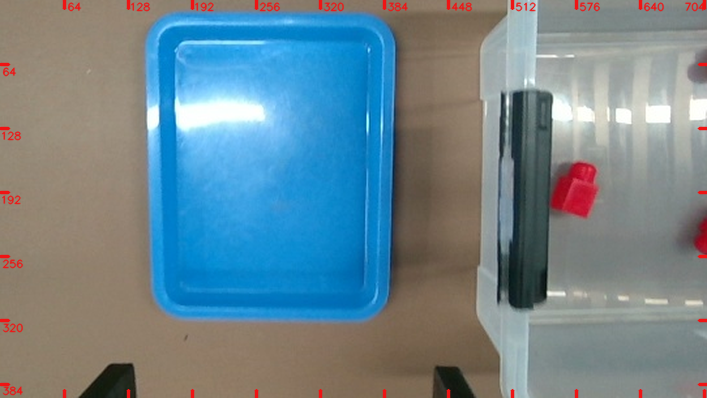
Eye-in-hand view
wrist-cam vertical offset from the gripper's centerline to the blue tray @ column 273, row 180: 5.4 cm up
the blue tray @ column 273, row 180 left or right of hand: left
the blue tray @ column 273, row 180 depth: 57.5 cm
